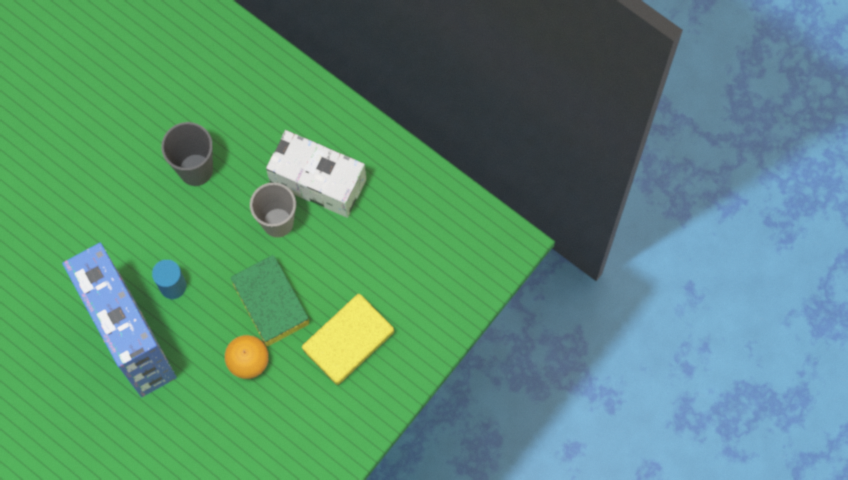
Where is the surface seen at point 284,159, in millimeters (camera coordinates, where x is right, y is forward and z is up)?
(-203, 2795, 117)

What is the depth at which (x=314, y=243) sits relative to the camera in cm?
283.8

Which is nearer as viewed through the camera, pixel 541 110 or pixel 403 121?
pixel 541 110

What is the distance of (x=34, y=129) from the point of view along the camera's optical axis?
2889 mm

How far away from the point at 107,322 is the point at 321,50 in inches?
45.66

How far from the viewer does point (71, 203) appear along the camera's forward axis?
2857 millimetres

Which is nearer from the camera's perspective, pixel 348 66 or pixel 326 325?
pixel 326 325

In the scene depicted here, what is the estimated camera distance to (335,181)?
109.68 inches

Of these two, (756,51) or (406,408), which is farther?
(756,51)

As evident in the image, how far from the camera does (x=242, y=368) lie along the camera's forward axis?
273.6 centimetres

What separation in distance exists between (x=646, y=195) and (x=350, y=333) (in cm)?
109.1

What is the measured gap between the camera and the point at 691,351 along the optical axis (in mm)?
3611

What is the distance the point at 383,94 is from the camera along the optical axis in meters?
3.58

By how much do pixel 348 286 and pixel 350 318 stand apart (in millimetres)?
63

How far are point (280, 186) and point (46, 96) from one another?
1.356 feet

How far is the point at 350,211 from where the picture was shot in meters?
2.85

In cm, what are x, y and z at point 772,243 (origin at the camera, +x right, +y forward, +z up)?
(66.6, 366.9, -0.7)

